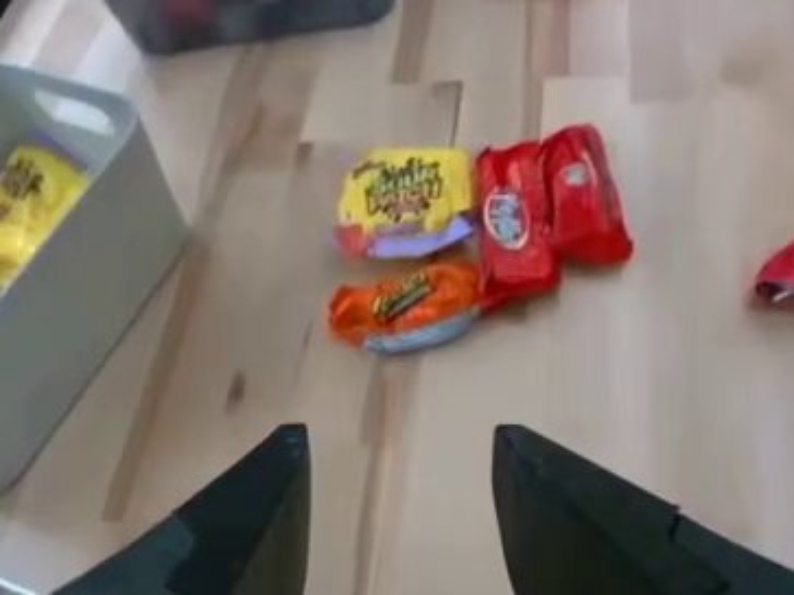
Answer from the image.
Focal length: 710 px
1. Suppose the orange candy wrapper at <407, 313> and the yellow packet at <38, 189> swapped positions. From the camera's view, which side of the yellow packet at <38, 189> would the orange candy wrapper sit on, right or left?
left
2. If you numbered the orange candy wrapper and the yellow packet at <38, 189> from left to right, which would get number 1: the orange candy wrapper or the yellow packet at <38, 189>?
the yellow packet
